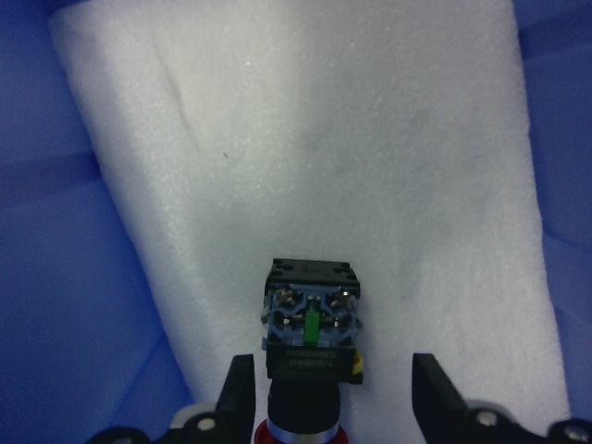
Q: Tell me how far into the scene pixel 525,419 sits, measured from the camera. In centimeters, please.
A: 20.3 cm or so.
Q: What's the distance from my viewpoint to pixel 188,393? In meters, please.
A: That's 0.199 m.
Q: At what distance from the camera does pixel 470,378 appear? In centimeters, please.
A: 19.7 cm from the camera.
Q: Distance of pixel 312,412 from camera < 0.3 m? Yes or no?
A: yes
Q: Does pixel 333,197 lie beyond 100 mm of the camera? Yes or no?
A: yes
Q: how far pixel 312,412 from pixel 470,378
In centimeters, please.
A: About 7.6 cm apart.
